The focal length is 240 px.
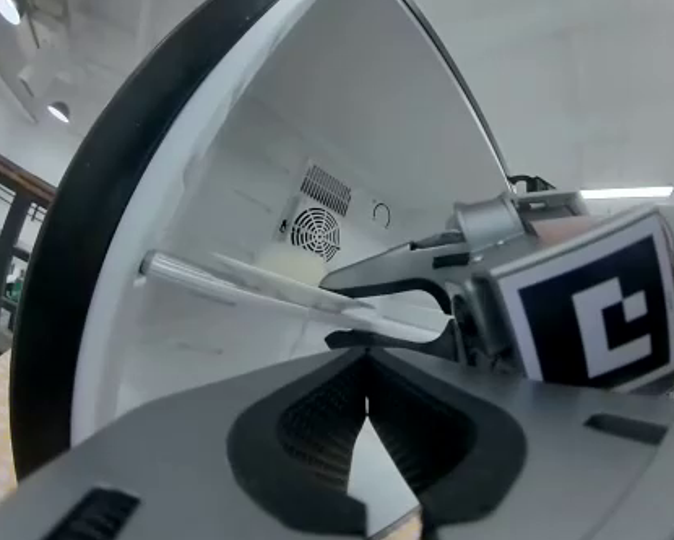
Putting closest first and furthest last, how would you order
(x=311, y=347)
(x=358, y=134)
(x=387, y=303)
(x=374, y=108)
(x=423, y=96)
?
(x=423, y=96)
(x=374, y=108)
(x=358, y=134)
(x=311, y=347)
(x=387, y=303)

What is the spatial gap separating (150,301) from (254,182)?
0.17 meters

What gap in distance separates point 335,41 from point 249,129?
0.15 meters

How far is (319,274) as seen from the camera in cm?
35.2

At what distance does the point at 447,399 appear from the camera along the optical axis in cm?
6.9

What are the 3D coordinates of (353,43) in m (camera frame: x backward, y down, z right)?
(-0.162, -0.199, 0.011)

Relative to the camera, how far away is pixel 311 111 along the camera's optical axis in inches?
10.42

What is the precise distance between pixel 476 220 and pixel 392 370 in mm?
76

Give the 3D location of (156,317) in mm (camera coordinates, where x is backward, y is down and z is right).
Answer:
(-230, 55, -187)

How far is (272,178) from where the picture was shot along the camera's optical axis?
0.961ft

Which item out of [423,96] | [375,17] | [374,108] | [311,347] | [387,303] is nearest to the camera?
[375,17]

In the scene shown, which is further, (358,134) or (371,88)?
(358,134)

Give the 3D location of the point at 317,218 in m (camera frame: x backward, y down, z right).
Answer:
(-0.339, -0.072, -0.028)

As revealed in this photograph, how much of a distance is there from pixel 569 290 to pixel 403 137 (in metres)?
0.28

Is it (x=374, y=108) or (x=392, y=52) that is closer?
(x=392, y=52)

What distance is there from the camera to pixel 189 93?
6.1cm

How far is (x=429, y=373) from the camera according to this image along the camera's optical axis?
0.09 m

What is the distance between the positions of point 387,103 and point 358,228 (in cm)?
20.4

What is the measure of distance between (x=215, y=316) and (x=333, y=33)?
1.027 feet

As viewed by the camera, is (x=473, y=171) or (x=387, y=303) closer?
(x=473, y=171)

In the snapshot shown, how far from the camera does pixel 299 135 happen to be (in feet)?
1.00

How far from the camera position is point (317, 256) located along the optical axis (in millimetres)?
346

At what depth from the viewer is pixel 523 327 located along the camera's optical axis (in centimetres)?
6.2
